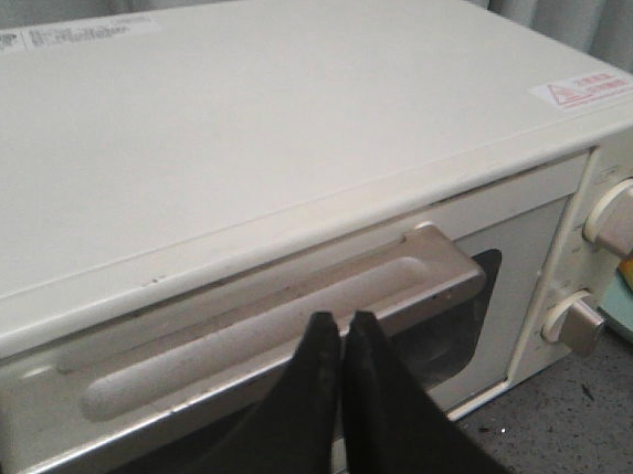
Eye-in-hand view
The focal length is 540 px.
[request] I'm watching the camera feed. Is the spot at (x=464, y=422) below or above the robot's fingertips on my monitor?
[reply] below
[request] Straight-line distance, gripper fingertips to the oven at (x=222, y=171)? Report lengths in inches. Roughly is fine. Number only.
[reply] 3
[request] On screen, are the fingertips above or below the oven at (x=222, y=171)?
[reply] below
